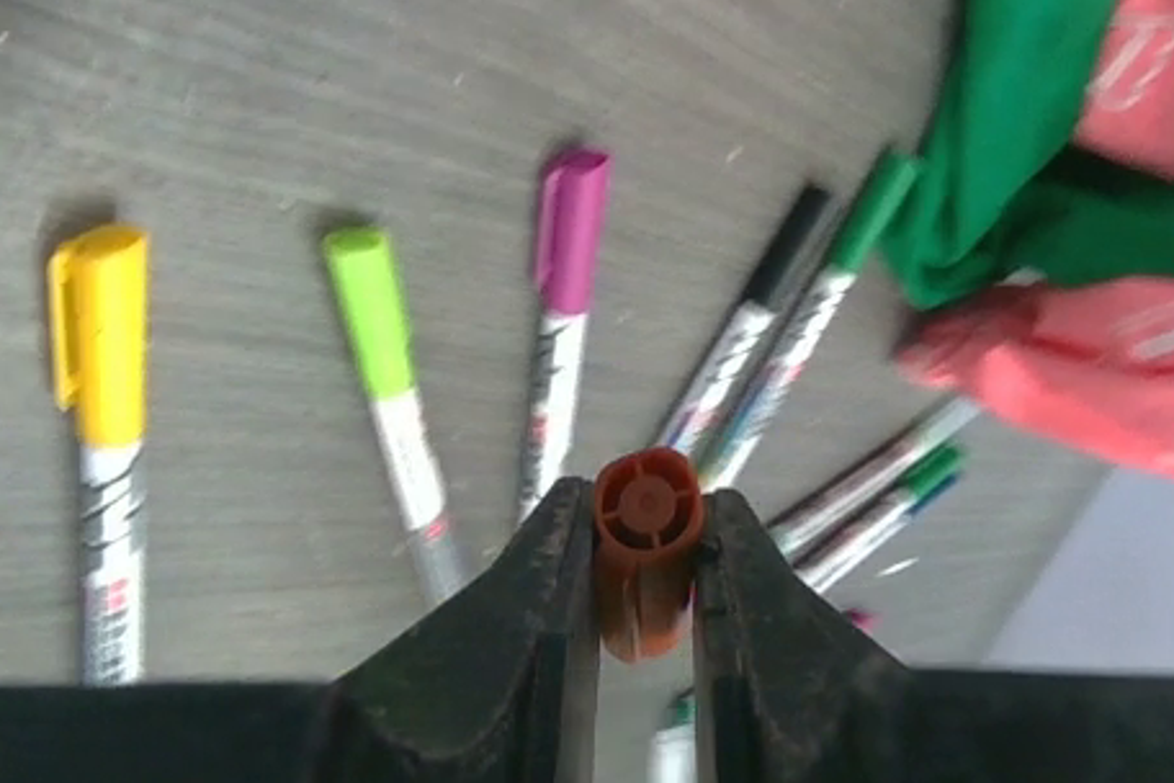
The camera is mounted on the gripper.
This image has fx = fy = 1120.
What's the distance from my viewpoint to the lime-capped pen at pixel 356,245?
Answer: Roughly 22.1 cm
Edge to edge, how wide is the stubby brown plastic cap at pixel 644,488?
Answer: Roughly 1.1 cm
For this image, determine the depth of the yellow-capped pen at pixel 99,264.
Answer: Roughly 18.2 cm
